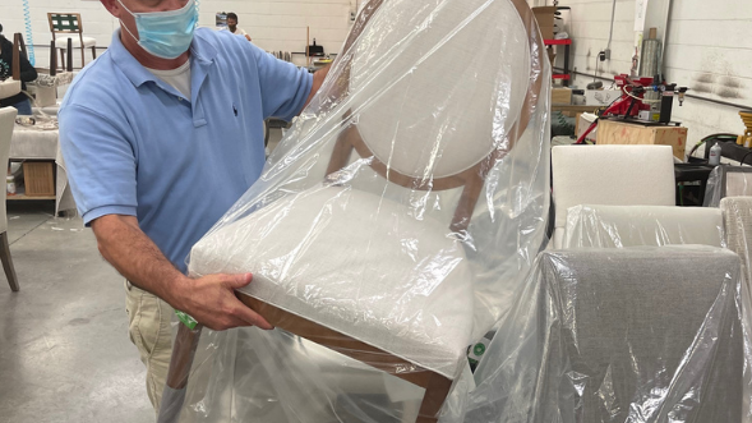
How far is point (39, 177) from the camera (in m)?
4.71
